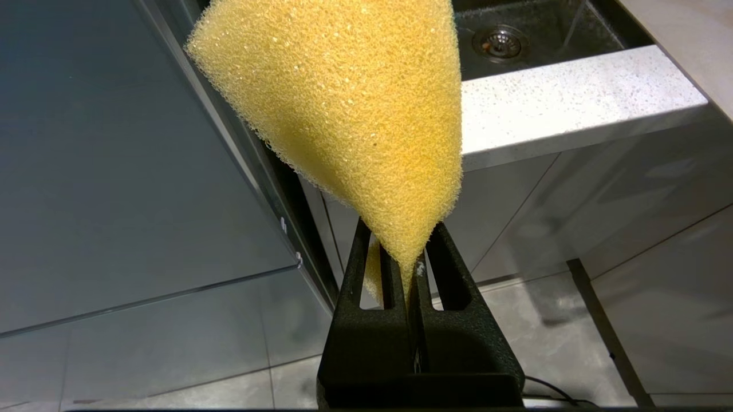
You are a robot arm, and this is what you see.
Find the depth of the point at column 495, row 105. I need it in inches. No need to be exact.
Estimated at 17 in.
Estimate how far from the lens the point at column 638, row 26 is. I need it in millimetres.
Roughly 496 mm.
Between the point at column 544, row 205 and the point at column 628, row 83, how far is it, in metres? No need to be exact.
0.22 m or so.
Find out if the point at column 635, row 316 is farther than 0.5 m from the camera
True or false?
True.
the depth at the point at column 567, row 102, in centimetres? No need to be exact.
The point at column 567, row 102 sits about 42 cm away.
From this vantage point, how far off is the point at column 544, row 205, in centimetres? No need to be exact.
Around 60 cm.
